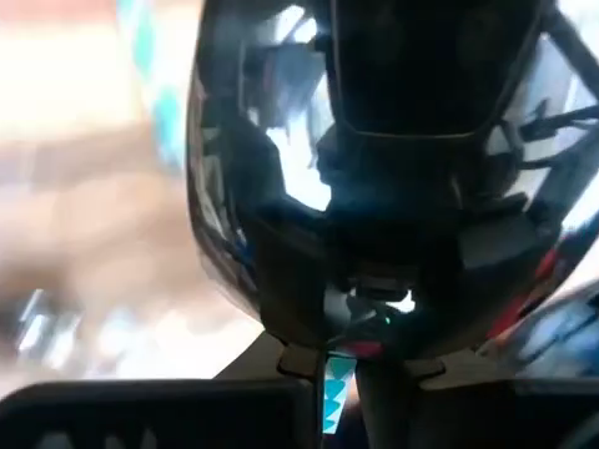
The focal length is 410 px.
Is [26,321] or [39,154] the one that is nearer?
[39,154]

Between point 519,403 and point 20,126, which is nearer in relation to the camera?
point 519,403

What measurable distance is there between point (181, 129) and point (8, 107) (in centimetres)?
7.6

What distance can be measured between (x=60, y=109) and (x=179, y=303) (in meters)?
0.13

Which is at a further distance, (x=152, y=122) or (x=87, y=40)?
(x=152, y=122)

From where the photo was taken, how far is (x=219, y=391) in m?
0.04

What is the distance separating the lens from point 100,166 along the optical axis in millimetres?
205

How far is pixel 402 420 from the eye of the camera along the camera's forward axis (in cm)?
6.1

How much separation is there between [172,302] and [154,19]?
161 millimetres

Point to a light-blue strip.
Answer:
(332,382)

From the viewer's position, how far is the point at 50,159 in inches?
7.64

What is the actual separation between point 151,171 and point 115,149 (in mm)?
21

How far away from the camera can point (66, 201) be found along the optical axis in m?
0.20

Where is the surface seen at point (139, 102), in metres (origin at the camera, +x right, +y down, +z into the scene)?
(-0.079, -0.060, 0.200)

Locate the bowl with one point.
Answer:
[270,198]

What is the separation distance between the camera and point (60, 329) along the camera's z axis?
232mm

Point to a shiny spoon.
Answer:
(258, 149)

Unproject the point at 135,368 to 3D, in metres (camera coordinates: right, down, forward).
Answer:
(-0.109, 0.095, 0.265)

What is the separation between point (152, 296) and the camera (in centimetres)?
24.8

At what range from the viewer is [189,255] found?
0.25 metres
